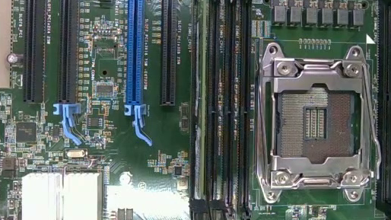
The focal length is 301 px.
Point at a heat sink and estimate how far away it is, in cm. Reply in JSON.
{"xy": [62, 208], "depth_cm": 17.9}
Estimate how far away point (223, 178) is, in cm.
19.1
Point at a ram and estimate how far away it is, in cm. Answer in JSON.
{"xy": [199, 95], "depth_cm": 19.1}
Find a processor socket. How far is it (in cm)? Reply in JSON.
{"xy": [319, 114], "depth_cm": 19.4}
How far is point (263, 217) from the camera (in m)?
0.194
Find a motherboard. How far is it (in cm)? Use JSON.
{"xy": [111, 163], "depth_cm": 18.8}
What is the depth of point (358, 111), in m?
0.197
